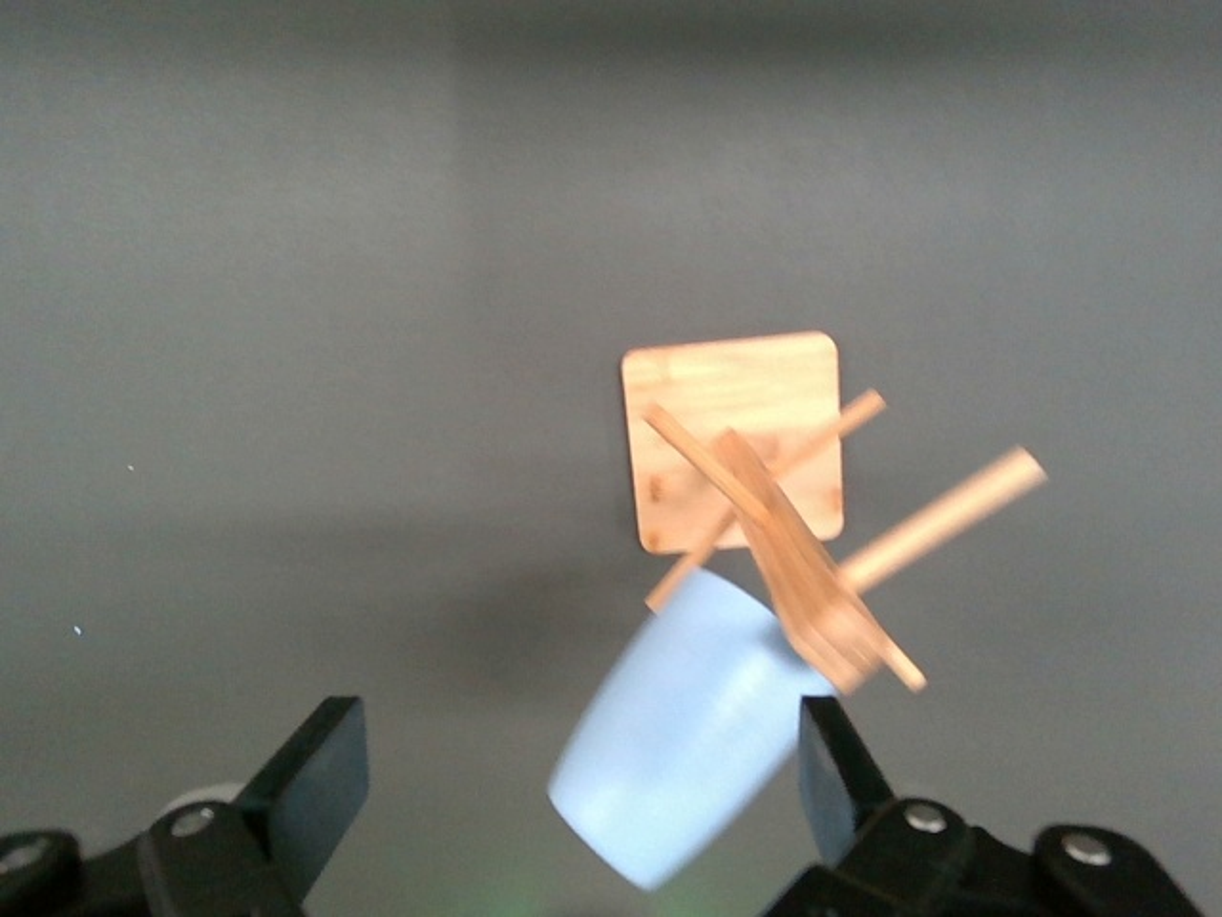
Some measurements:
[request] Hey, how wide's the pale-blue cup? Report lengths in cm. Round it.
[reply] about 7 centimetres
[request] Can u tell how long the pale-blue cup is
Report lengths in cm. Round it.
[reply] about 11 centimetres
